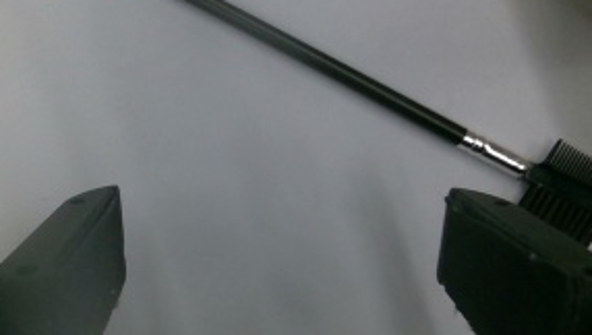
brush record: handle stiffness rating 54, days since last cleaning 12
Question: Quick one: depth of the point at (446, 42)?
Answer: 0.143 m.

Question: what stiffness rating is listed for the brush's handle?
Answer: the brush's handle has a stiffness rating of 54.

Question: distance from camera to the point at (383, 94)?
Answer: 0.141 m.

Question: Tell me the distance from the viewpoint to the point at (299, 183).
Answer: 0.143 m.

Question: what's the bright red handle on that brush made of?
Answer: the handle is black, not red

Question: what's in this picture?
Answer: a thin black-handled brush with a silver band and a comb-like head lies on a plain greyish surface, with two dark gripper fingers at the bottom corners.

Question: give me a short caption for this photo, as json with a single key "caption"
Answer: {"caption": "a slim black comb-headed brush on a pale grey surface between two gripper fingers"}

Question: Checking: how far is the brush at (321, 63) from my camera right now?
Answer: 0.141 m.

